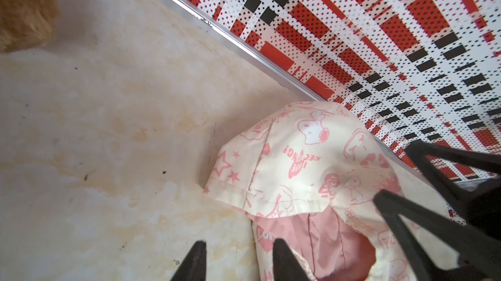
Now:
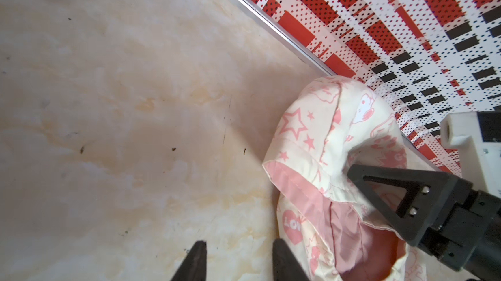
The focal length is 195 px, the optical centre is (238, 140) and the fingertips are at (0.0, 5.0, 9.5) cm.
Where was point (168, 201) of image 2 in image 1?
[160, 218]
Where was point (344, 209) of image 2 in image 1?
[323, 219]
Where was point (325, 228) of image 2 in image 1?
[304, 237]
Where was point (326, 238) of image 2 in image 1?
[300, 247]
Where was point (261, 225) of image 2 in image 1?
[244, 236]
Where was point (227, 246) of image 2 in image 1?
[212, 256]
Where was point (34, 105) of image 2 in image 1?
[47, 142]
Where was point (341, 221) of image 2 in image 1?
[320, 230]
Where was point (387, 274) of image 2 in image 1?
[364, 279]
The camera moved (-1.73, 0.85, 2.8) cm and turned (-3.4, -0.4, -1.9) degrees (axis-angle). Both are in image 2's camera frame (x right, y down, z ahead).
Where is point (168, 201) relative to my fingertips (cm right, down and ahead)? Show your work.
Match in image 1: (160, 218)
Lens distortion: small
Corrected for the turn = (160, 218) rotated by (3.4, 0.4, 1.9) degrees = (161, 202)
Shift in x = 161 - 168 = -7 px, too small to triangulate
Estimated depth ≈ 15.0 cm
Right of the camera ≈ -5.4 cm
Down from the camera ≈ 4.4 cm
Offset = (right, down, depth) - fingertips = (-5.4, 4.4, 15.0) - (0.0, 5.0, 9.5) = (-5.4, -0.6, 5.5) cm
Between the fingers? no
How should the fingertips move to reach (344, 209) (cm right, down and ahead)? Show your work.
Match in image 1: (323, 219)
Lens distortion: small
Corrected for the turn = (323, 219) rotated by (3.4, 0.4, 1.9) degrees = (320, 209)
Shift in x = 320 - 344 = -24 px
Pixels from centre = 320 - 238 = 82 px
Depth = (focal length × move right - pixels from centre × move ahead) / shift = (195 × (-1.73) - 82 × 2.8) / (-24) = (-337.35 - 229.6) / (-24) = -566.95 / (-24) = 23.6 cm
Right of the camera ≈ 12.8 cm
Down from the camera ≈ 7.9 cm
Offset = (right, down, depth) - fingertips = (12.8, 7.9, 23.6) - (0.0, 5.0, 9.5) = (12.8, 2.9, 14.1) cm
Between the fingers? no
